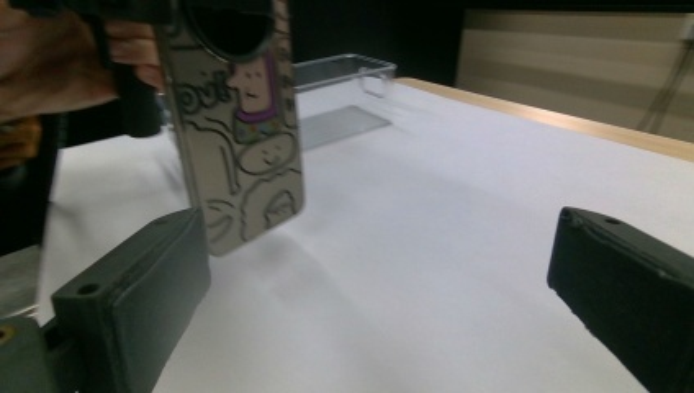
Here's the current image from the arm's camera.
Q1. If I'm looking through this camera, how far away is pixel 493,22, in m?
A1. 1.507 m.

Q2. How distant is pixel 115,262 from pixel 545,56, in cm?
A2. 167.6 cm.

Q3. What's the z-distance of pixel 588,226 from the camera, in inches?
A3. 3.2 in.

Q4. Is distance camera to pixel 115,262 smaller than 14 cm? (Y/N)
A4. Y.

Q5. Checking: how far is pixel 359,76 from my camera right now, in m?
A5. 0.390 m.

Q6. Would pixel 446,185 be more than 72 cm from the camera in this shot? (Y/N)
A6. N.

